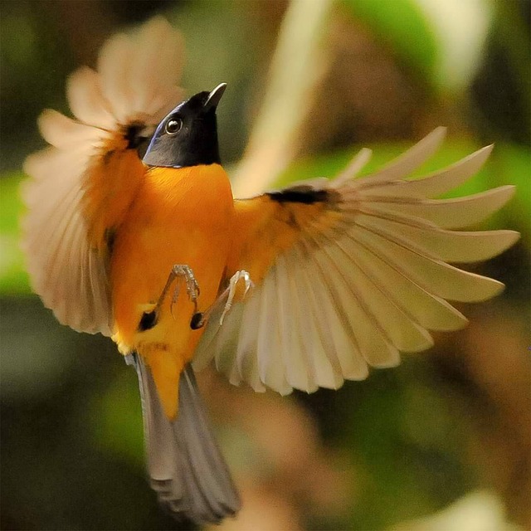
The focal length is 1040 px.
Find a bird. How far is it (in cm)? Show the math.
Pixel: (234, 257)
Edges: (22, 191), (462, 323)
Size in pixels = √((462 − 22)² + (323 − 191)²) = 459 px
True size ≈ 17.0 cm
Depth = focal length × true size / size in pixels = 1040 × 17.0 / 459 = 38.5 cm
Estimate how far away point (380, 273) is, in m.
0.391
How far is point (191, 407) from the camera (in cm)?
40.4
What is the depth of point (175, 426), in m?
0.401
